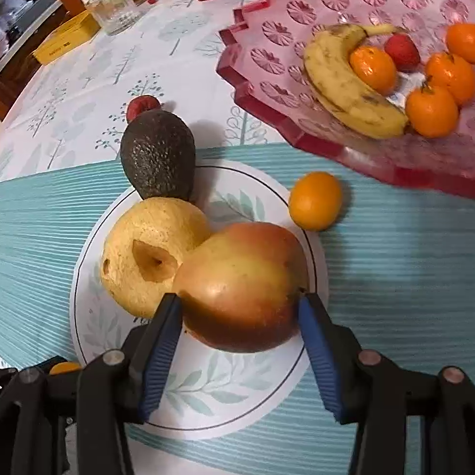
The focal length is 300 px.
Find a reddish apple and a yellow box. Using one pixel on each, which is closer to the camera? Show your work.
Reddish apple: pixel (240, 283), depth ≈ 11.6 cm
Yellow box: pixel (78, 30), depth ≈ 46.4 cm
Compare the depths: 11.6 < 46.4
Closer to the camera: reddish apple
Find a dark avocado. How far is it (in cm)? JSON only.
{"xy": [156, 145], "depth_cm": 19.0}
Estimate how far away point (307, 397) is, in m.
0.14
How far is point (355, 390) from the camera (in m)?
0.07
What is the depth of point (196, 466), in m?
0.14
